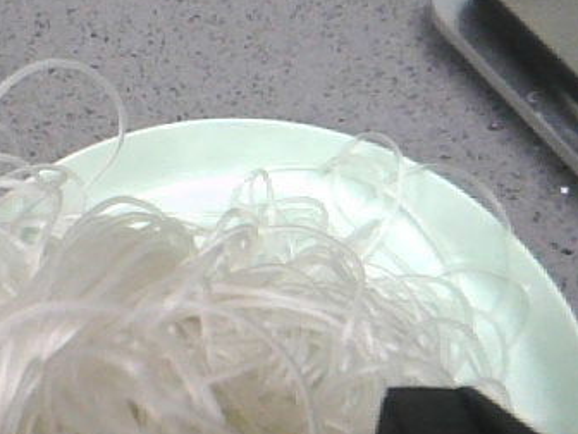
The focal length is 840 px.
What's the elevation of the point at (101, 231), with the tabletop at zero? It's 5.7 cm up.
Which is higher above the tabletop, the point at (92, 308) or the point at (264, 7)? The point at (92, 308) is higher.
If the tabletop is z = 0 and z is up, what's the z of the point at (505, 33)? It's 3.0 cm up.
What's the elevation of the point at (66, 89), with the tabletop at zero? Its height is 0.0 cm.
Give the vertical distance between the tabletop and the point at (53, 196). It's 1.5 cm up.
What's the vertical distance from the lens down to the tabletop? The camera is at 21.7 cm.
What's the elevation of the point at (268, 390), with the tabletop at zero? It's 5.2 cm up.
